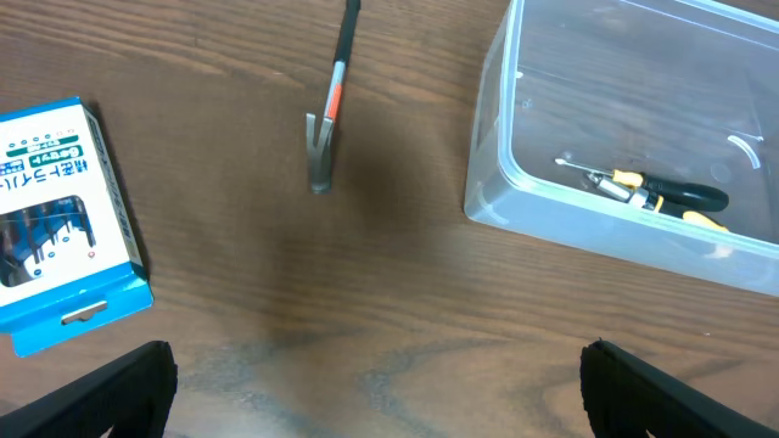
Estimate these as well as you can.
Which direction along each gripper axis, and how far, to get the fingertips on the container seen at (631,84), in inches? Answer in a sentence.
The gripper-frame move from the fingertips to the container seen at (631,84) is 9.0 in to the right, 0.9 in up and 12.7 in forward.
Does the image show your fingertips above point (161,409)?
Yes.
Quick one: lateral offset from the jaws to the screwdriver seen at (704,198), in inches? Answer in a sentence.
With respect to the gripper tips, the lateral displacement of the screwdriver seen at (704,198) is 10.2 in to the right.
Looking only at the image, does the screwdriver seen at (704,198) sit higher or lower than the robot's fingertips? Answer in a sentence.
The screwdriver seen at (704,198) is higher in the image.
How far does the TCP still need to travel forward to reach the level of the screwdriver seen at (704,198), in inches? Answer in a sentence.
Counting only the direction the gripper points, the screwdriver seen at (704,198) is ahead of the jaw tips by 9.0 in.
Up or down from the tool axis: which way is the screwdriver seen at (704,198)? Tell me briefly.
Move the gripper down.
